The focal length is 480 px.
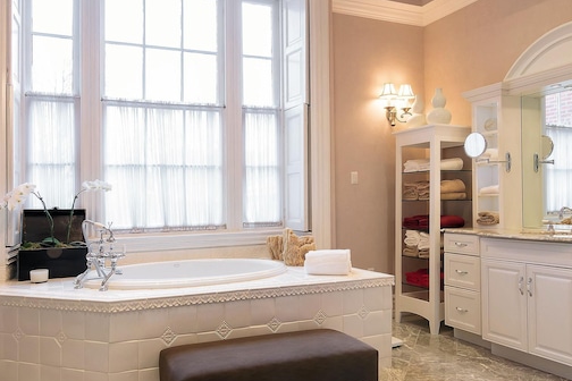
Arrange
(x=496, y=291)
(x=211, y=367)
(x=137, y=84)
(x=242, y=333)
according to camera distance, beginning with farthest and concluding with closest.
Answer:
(x=137, y=84) → (x=496, y=291) → (x=242, y=333) → (x=211, y=367)

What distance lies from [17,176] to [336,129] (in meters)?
2.45

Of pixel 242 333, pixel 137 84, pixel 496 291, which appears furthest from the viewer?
pixel 137 84

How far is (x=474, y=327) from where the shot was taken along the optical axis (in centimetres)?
336

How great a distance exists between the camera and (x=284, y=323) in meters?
2.65

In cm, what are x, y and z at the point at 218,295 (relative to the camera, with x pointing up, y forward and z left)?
(-55, 249, 36)

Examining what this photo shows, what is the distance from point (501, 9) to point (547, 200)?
5.02 feet

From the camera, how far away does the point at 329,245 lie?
394 centimetres

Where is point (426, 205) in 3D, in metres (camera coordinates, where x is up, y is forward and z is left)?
(-0.13, 4.02, -1.17)

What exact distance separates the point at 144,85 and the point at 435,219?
2498 mm

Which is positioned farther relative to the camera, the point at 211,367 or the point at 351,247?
the point at 351,247

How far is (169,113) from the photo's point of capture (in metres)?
3.78

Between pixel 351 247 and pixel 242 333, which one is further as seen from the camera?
pixel 351 247

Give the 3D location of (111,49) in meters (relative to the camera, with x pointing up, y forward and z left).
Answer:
(1.09, 3.67, 1.34)

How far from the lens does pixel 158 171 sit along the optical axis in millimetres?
3713

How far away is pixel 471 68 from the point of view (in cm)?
402

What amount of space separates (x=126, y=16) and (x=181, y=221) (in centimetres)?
166

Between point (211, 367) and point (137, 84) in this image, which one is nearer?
point (211, 367)

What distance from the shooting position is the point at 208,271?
355 cm

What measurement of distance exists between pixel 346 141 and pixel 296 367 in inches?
94.0

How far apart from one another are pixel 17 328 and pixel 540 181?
11.1ft

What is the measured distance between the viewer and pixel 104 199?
356cm

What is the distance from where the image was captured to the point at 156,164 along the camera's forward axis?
12.2ft
